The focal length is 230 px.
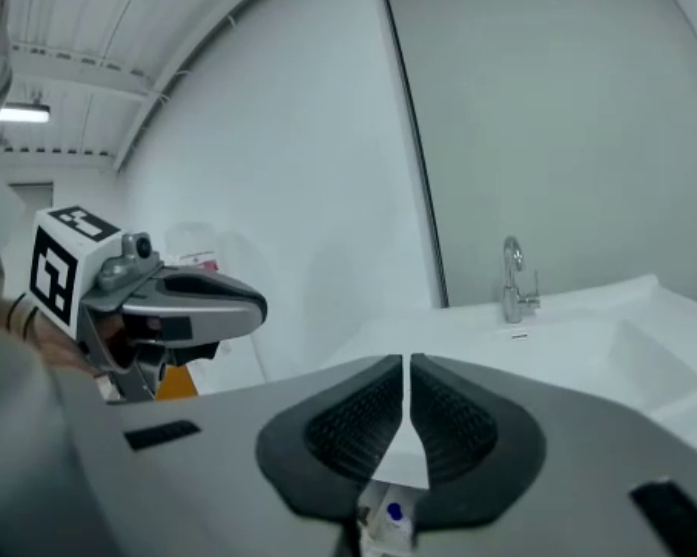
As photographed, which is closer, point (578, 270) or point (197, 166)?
point (578, 270)

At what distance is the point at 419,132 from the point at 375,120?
0.185 m

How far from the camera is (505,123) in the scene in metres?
0.580

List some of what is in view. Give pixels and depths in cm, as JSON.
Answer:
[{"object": "faucet", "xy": [512, 304], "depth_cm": 54.8}]

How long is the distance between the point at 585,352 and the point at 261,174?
140.1 centimetres

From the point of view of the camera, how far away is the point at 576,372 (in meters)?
0.409

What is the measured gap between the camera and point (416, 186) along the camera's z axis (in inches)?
28.99

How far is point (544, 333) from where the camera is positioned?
0.493 m

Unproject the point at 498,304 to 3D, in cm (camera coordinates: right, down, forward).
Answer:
(46.7, 9.7, 64.2)

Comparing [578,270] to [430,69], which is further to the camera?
[430,69]

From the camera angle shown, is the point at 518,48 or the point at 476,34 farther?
the point at 476,34

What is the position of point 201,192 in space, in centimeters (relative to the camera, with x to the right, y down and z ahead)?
(-95.3, -50.6, 135.9)

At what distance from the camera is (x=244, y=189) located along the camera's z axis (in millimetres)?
1118

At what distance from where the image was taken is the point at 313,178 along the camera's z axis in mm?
889

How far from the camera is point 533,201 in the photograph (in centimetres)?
60.6

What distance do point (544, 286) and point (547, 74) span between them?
81.5cm

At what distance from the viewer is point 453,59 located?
597 mm

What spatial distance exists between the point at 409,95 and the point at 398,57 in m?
0.189
